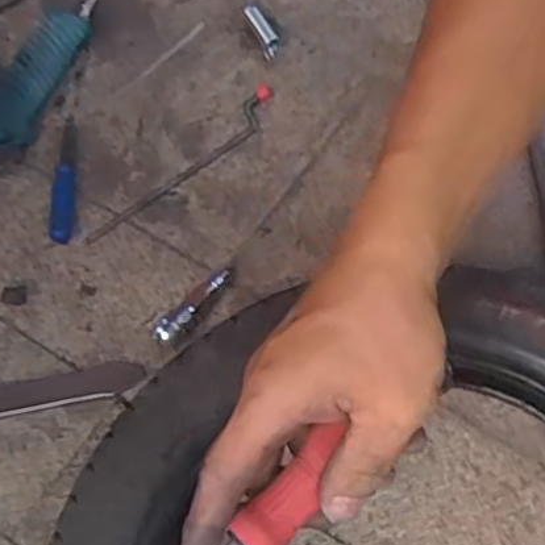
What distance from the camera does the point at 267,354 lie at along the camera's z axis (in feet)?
1.026

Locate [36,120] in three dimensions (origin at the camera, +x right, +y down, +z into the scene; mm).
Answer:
(-164, -106, 600)

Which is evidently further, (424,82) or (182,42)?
(182,42)

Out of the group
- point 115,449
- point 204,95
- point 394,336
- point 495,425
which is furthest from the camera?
point 204,95

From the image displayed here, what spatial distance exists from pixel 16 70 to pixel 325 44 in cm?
22.2

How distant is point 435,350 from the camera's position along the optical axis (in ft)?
0.993

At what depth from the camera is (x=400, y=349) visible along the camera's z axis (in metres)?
0.297

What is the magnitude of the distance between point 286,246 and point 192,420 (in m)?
0.162

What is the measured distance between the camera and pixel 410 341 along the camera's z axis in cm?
29.9

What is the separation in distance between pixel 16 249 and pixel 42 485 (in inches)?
6.36

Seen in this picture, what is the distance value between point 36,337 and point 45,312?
0.70 inches

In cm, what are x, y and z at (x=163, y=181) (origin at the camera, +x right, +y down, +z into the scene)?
(-7.4, -6.3, 57.8)

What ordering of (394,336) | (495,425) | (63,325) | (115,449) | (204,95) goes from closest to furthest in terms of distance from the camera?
(394,336)
(115,449)
(495,425)
(63,325)
(204,95)

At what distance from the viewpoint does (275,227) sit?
0.552 meters

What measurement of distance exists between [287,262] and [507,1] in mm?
272

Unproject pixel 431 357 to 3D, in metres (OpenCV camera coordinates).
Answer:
(0.060, 0.032, 0.301)

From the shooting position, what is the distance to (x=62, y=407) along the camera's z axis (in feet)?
1.651

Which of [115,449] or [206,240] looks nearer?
[115,449]

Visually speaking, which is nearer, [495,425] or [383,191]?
[383,191]

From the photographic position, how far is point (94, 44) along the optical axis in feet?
2.058

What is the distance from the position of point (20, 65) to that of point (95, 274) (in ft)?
0.548

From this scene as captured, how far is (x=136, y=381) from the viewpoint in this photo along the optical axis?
506mm

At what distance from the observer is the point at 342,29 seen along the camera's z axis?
624 mm
